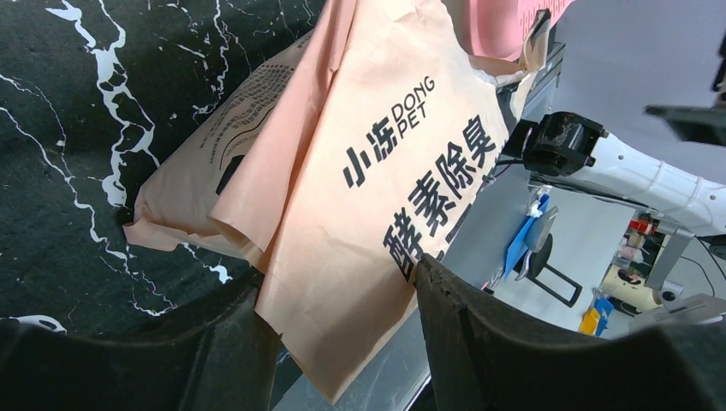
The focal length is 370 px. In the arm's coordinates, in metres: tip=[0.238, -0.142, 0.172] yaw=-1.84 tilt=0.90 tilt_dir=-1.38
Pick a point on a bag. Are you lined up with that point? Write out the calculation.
Bag: pixel (348, 193)
Spot straight below the gripper: (350, 253)
Error right in the picture ≈ -0.008 m
Error up in the picture ≈ 0.031 m
Picture right, in the arm's axes = (cos(yaw), sin(yaw)) = (cos(-1.84), sin(-1.84)) = (-0.266, -0.964)
Picture up, in the arm's axes = (-sin(yaw), cos(yaw)) = (0.964, -0.266)
Move = error right * picture right + error up * picture up = -0.008 * (-0.266, -0.964) + 0.031 * (0.964, -0.266) = (0.032, -0.001) m
Goal = tip + move = (0.238, -0.142) + (0.032, -0.001) = (0.270, -0.143) m
Length of the move = sqrt(0.032^2 + (-0.001)^2) = 0.032 m
Lined up (within 0.02 m)? 0.032 >= 0.02, so no
